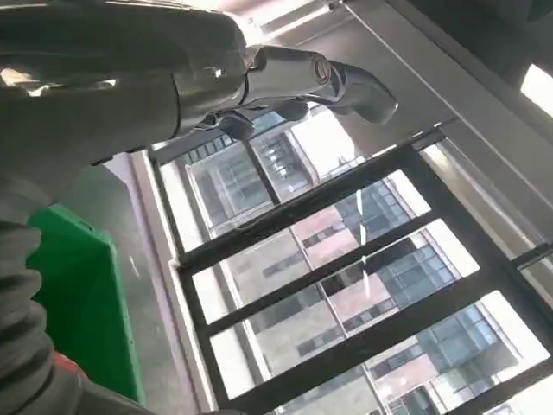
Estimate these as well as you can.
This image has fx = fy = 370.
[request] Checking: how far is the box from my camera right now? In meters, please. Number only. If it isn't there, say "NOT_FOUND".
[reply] 0.44
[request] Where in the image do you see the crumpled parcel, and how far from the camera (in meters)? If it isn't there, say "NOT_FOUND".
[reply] NOT_FOUND
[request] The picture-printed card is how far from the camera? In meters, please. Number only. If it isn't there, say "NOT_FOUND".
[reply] NOT_FOUND
